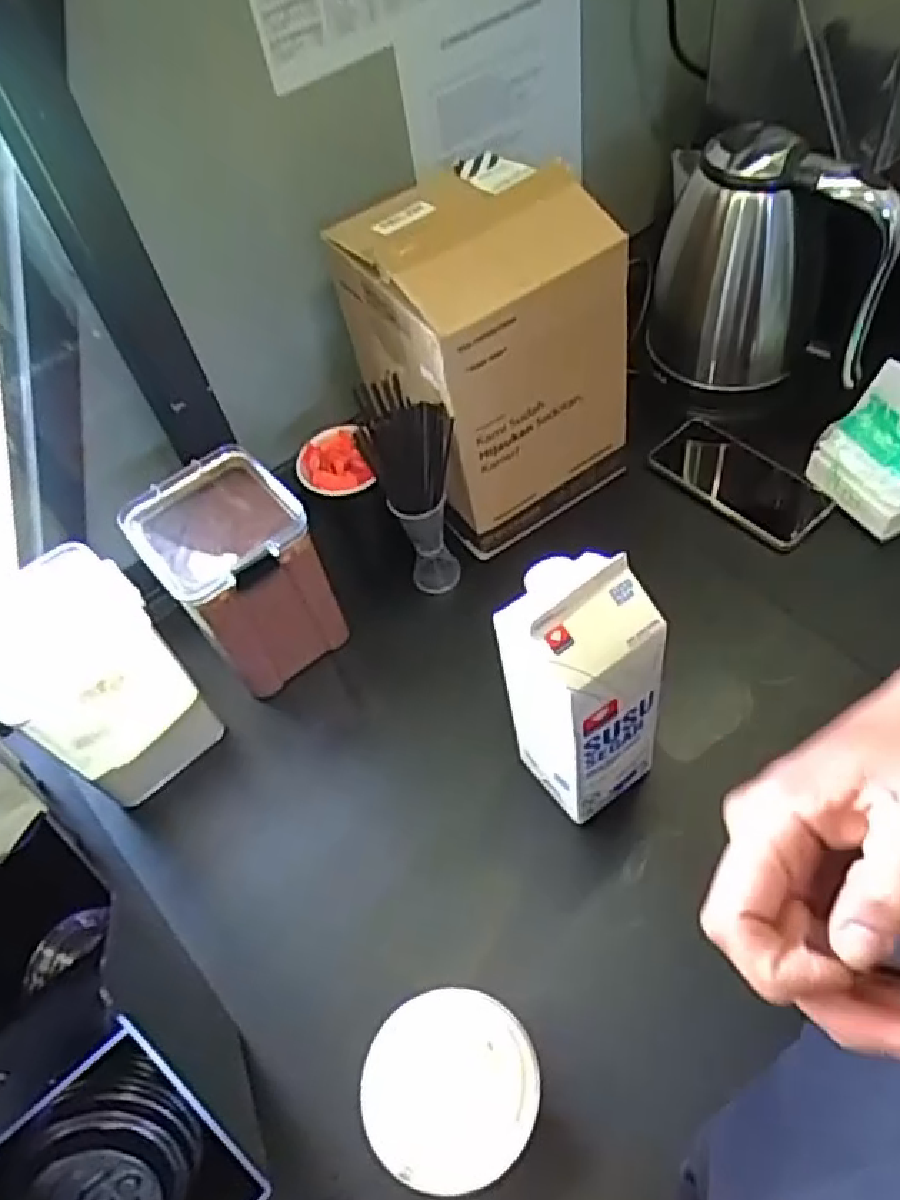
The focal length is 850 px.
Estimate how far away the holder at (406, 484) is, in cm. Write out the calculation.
Edges: (408, 398), (416, 588)
Real size ≈ 15.3 cm
Apparent size = √((416 - 408)² + (588 - 398)²) = 190 px
Depth = focal length · real size / apparent size = 850 · 15.3 / 190 = 68.4 cm
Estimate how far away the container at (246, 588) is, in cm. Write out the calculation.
Edges: (176, 472), (314, 663)
Real size ≈ 18.4 cm
Apparent size = √((314 - 176)² + (663 - 472)²) = 236 px
Depth = focal length · real size / apparent size = 850 · 18.4 / 236 = 66.3 cm
